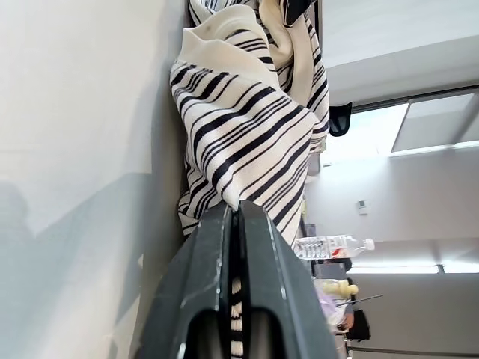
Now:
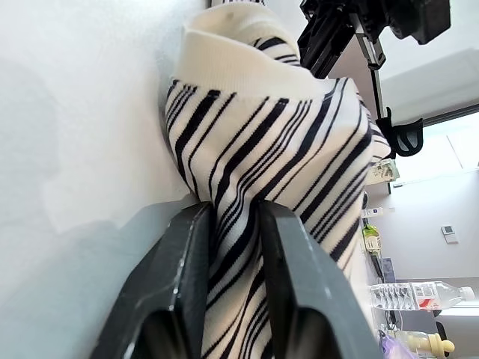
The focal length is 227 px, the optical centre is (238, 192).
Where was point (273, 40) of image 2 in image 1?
moved
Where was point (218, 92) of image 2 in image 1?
moved
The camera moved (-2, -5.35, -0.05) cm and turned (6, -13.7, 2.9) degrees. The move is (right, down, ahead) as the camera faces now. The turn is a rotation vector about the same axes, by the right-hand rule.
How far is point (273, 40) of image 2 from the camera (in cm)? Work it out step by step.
Match in image 1: it moved, so can't triangulate
Depth ≈ 9.6 cm
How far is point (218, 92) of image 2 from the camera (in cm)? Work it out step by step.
Match in image 1: it moved, so can't triangulate
Depth ≈ 9.0 cm
